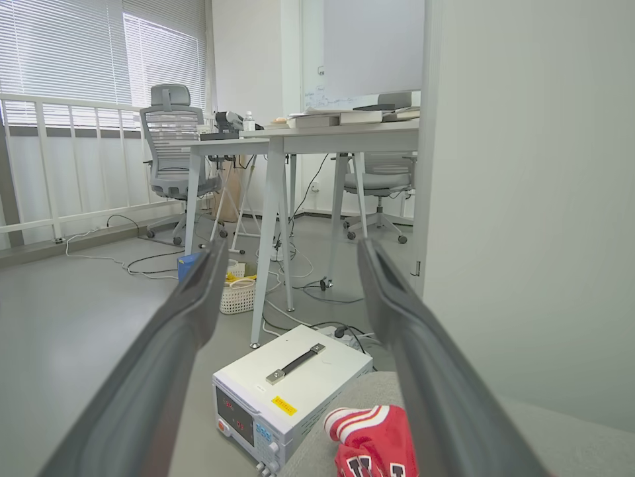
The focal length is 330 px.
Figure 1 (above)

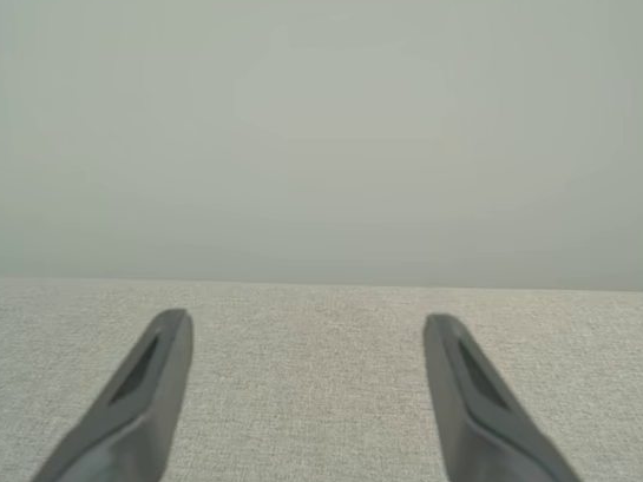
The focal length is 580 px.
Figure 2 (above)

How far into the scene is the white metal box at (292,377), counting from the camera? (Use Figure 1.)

78 centimetres

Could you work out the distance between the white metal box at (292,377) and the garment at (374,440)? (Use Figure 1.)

50 centimetres

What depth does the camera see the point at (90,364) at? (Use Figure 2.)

36 centimetres

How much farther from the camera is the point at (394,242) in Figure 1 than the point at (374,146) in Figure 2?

190 centimetres

